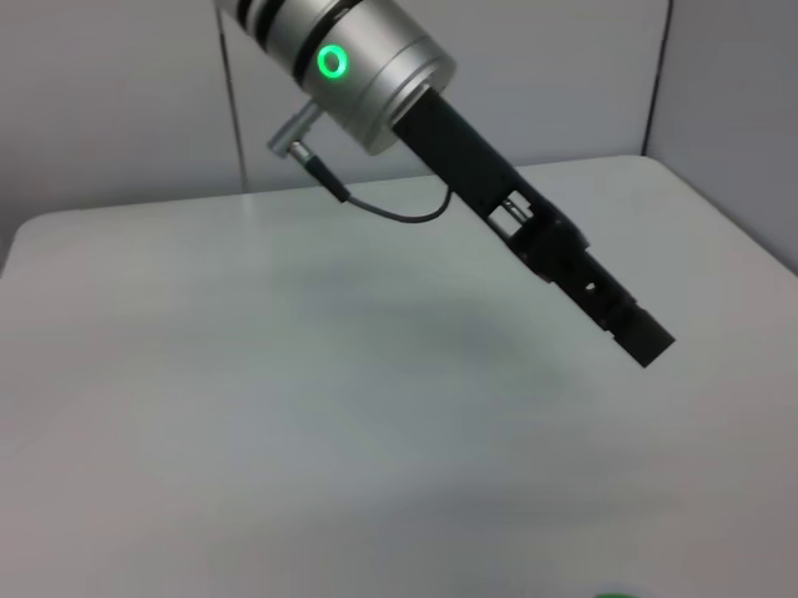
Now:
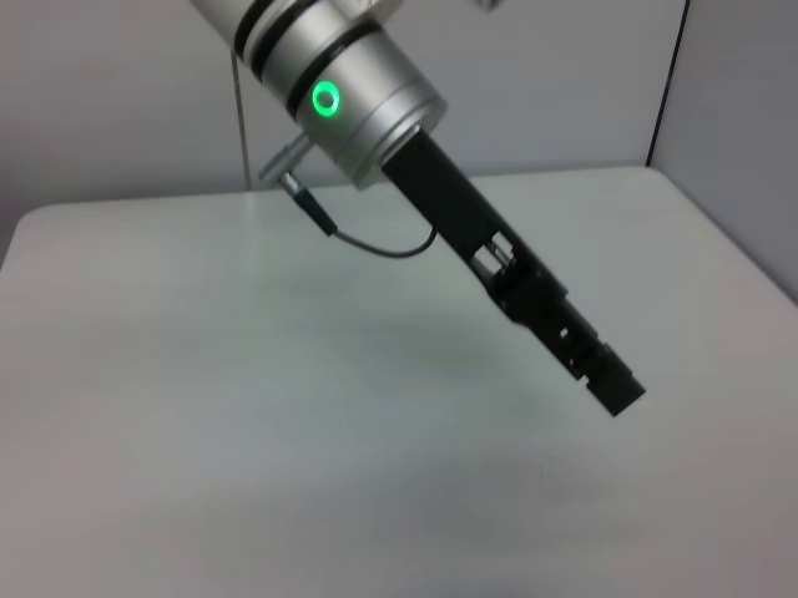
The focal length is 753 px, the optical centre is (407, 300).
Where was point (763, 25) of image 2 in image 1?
out of view
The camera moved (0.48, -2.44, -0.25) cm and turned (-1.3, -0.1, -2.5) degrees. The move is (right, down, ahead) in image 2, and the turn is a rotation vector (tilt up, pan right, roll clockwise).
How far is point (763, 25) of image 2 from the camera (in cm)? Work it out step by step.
In image 1: out of view, so can't triangulate
Estimated depth ≈ 66.1 cm
